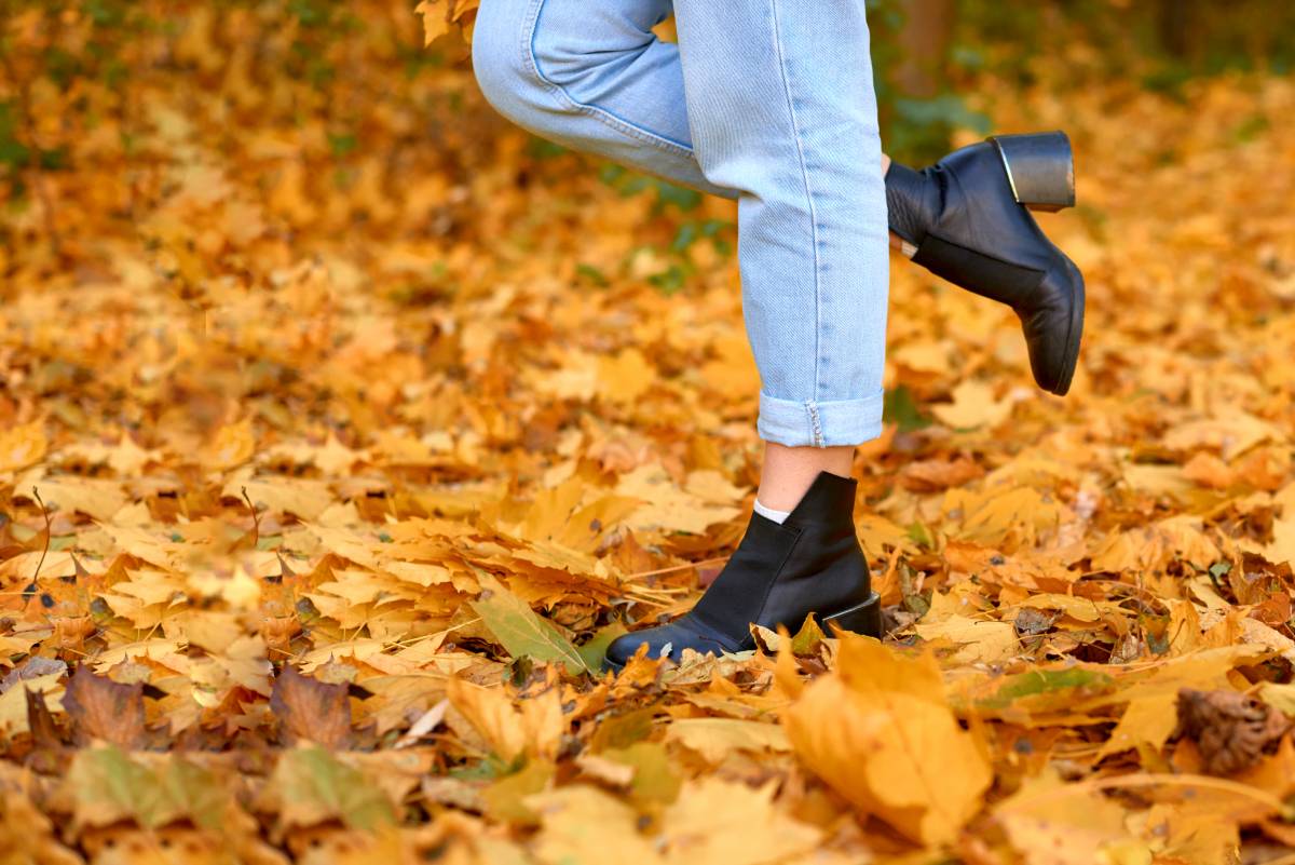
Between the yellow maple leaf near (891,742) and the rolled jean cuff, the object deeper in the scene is the rolled jean cuff.
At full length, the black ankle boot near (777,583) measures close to 0.8 ft.
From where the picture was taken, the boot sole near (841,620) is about 5.7 ft away.
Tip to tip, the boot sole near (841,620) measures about 0.9 ft.
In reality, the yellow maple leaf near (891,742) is 0.5 ft wide.
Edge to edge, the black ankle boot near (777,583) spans 0.3 ft.
